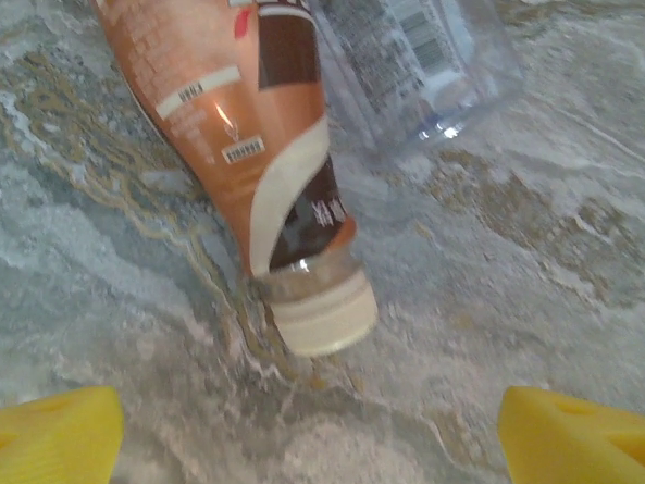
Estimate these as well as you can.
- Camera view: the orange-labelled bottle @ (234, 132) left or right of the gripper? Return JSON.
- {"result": "left"}
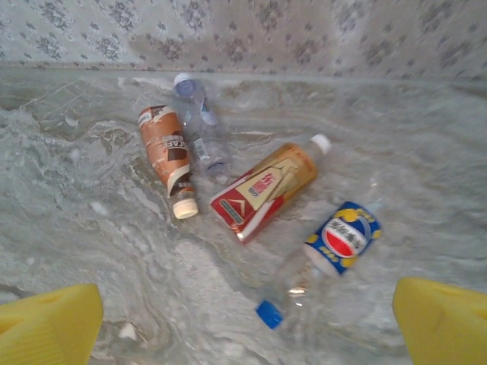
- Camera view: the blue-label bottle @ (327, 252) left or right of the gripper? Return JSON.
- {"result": "right"}
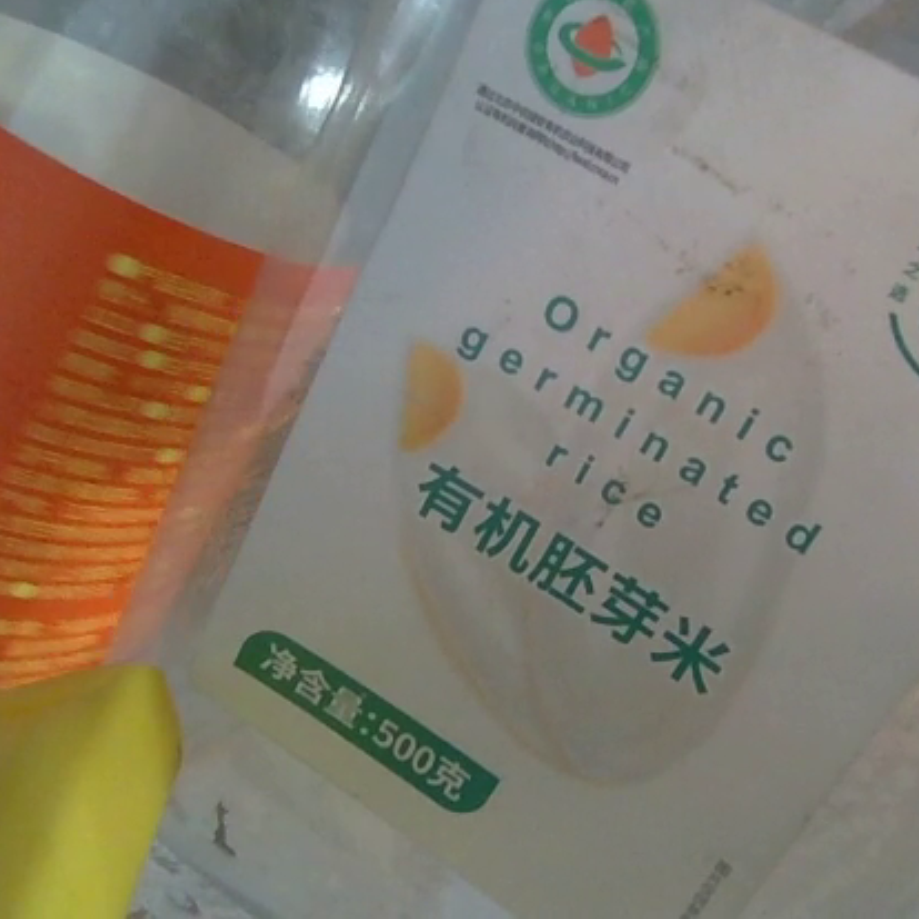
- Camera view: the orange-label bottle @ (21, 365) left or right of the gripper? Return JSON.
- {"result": "left"}
